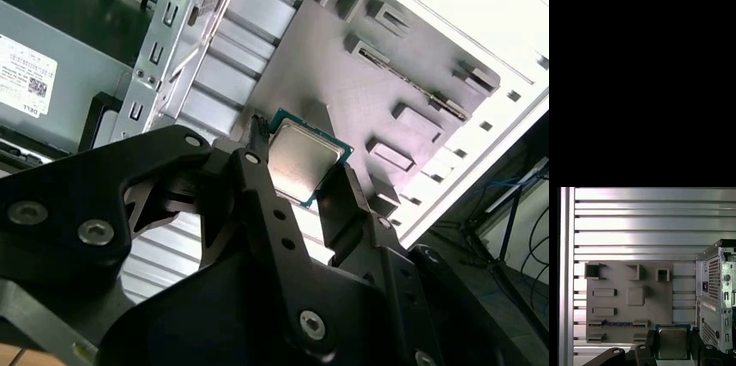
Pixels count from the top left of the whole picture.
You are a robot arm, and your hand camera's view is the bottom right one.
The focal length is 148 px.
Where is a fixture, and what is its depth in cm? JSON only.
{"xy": [629, 299], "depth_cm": 23.7}
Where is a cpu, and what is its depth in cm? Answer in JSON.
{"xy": [672, 342], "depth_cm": 15.2}
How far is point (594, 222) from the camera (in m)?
0.39
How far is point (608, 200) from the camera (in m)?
0.39
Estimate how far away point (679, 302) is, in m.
0.38
